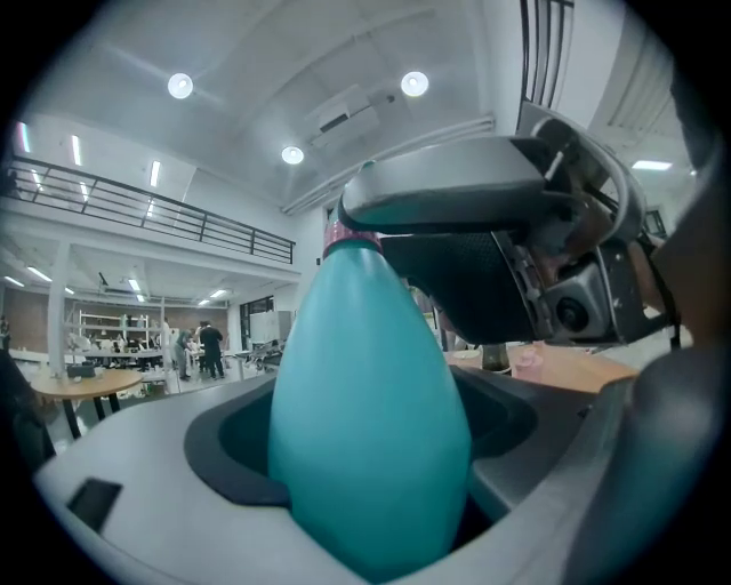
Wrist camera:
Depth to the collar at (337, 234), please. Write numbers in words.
nine centimetres

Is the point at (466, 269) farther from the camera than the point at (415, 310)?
yes

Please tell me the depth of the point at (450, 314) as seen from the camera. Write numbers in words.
eleven centimetres

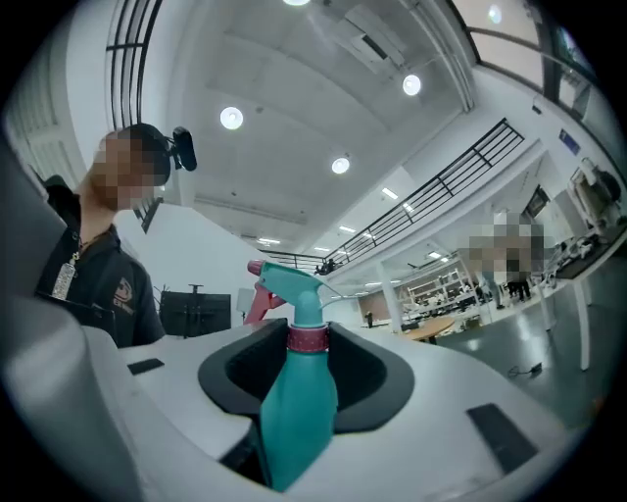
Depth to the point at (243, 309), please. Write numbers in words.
two hundred twenty-nine centimetres

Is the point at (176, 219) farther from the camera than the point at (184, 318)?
yes

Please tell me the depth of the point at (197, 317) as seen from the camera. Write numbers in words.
one hundred eighty-seven centimetres

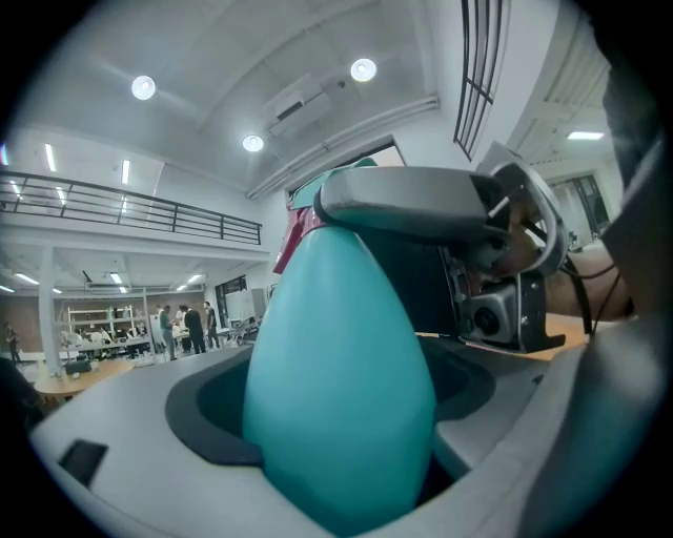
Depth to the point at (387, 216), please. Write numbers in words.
six centimetres

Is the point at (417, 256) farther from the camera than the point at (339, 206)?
yes

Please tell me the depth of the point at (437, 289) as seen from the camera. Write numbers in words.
ten centimetres

